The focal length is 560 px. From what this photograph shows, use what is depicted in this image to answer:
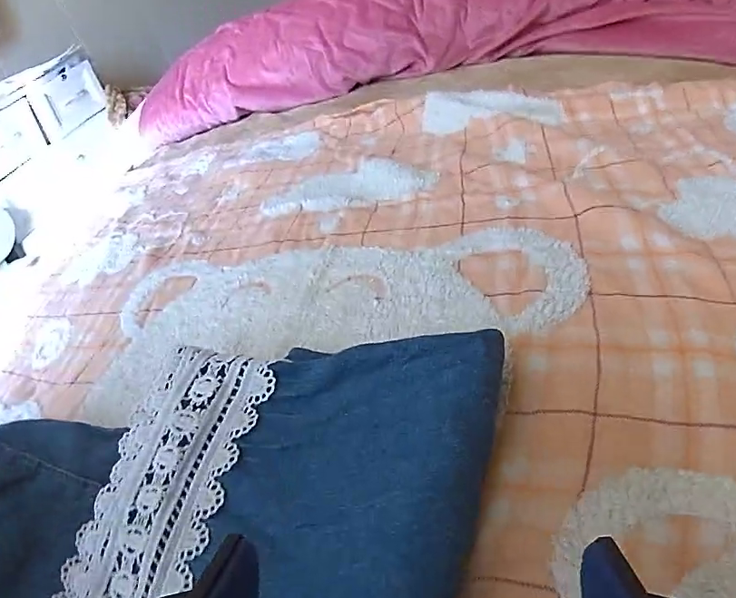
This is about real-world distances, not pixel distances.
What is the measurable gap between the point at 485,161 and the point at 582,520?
0.32 metres

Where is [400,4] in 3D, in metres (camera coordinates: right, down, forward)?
(0.039, -0.467, 0.786)

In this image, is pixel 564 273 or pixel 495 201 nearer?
pixel 564 273

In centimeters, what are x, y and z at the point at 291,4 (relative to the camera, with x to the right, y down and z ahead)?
(-14.3, -52.9, 88.5)

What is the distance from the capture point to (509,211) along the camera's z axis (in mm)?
358

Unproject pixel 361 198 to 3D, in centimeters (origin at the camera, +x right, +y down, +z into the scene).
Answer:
(-0.6, -8.4, 45.9)

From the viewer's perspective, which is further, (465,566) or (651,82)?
(651,82)

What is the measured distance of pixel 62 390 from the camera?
0.40 m

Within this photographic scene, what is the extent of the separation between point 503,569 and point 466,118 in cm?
43.7

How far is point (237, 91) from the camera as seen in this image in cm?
91.7

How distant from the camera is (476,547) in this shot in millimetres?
177

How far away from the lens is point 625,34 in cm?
62.3

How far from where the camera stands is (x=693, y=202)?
0.30 meters

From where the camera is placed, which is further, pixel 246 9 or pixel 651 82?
pixel 246 9

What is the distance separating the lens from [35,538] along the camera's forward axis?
23.9 cm

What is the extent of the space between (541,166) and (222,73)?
732 mm

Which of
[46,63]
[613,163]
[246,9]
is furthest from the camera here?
[246,9]

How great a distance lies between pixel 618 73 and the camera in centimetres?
57.6

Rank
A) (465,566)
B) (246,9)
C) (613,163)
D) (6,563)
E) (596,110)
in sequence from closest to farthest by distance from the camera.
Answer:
(465,566) → (6,563) → (613,163) → (596,110) → (246,9)

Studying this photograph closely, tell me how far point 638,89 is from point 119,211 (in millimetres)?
667

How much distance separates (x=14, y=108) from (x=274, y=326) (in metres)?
1.60

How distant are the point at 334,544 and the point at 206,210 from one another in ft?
1.56

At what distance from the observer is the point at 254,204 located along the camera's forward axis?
1.789 ft
